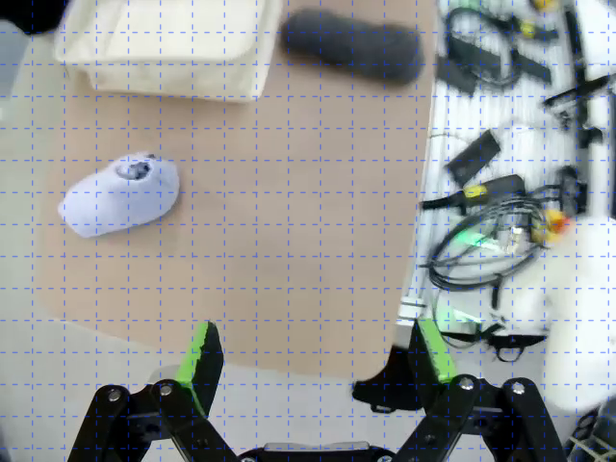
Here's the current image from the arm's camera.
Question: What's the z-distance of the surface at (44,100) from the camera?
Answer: 122.8 centimeters

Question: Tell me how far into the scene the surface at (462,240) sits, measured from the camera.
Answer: 65.2 centimeters

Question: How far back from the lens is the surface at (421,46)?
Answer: 43.5 centimeters

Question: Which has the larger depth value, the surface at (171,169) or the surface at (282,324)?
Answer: the surface at (282,324)

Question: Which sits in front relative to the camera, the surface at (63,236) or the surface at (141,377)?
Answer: the surface at (63,236)

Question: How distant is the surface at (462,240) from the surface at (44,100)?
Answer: 177.8 centimeters

